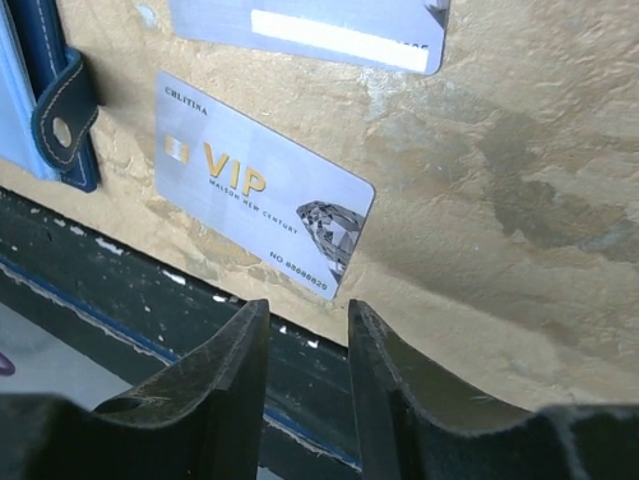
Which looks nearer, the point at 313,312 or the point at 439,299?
the point at 439,299

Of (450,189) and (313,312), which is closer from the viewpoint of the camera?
(450,189)

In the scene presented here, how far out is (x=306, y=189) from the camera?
161 mm

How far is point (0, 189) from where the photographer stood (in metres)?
0.277

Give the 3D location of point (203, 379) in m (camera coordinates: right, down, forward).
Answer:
(-0.020, 0.024, 0.086)

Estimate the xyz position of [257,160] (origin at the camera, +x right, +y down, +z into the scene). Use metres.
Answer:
(-0.021, -0.026, 0.165)

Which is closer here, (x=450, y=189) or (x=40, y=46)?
(x=450, y=189)

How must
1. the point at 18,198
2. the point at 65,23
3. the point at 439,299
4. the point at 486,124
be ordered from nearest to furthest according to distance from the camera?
the point at 486,124
the point at 439,299
the point at 65,23
the point at 18,198

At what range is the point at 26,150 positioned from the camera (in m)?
0.213

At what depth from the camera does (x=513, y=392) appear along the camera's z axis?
161 millimetres

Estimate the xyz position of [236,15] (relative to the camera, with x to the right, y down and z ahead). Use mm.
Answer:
(-23, -63, 141)

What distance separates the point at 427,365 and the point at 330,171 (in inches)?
2.92

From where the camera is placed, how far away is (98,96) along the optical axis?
19.0 centimetres

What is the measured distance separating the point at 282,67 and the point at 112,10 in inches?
2.64

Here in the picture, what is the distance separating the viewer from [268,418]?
0.783 feet

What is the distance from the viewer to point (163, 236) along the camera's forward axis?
0.714 ft

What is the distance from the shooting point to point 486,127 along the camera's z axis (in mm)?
122

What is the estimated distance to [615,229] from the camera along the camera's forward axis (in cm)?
11.8

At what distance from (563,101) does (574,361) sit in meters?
0.076

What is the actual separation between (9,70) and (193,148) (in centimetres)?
7.9

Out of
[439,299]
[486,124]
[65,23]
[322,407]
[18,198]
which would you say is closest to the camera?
[486,124]

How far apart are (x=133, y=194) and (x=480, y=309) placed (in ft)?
0.483

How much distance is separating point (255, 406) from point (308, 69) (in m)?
0.089
